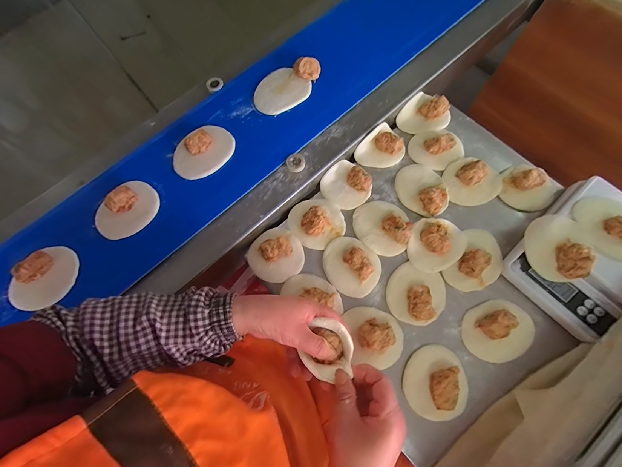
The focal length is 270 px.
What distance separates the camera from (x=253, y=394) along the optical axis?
31.0 cm

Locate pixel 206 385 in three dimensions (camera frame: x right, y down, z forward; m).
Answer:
(-0.104, 0.152, 0.273)

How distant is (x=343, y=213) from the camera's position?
0.47 m

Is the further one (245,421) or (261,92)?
(261,92)

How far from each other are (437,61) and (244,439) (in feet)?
2.14

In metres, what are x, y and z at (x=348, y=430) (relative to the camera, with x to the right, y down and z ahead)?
(0.036, 0.189, 0.263)

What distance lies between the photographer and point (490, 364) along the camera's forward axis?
0.40 metres

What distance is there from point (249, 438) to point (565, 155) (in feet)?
3.50

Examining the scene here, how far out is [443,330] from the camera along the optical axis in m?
0.41

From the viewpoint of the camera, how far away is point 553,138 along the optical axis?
0.81 metres

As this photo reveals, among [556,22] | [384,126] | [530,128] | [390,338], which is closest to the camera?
[390,338]

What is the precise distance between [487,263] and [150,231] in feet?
1.72

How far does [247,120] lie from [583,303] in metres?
0.60

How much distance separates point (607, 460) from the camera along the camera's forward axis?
0.908 ft

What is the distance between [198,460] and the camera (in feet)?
0.68

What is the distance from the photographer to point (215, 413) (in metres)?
0.26

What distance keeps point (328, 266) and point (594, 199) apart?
417 mm

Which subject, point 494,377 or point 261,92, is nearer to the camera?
point 494,377

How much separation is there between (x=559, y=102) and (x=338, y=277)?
0.85 m

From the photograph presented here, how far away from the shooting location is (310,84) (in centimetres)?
50.1

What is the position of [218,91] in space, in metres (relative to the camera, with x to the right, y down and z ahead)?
(-0.172, -0.262, 0.506)

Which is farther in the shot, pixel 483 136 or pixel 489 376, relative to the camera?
pixel 483 136

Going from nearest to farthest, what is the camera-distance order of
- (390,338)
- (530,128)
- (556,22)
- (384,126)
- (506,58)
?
(390,338), (384,126), (556,22), (506,58), (530,128)
